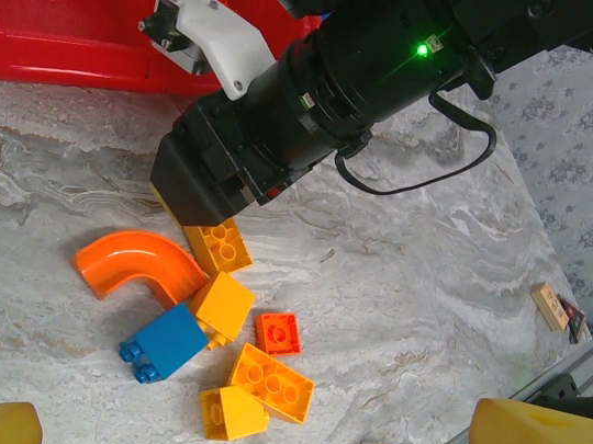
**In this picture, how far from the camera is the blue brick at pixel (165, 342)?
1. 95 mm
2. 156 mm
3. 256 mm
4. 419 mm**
3.

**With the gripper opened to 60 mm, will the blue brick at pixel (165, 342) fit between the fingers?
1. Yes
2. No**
1.

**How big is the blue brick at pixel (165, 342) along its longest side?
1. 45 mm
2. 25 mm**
1.

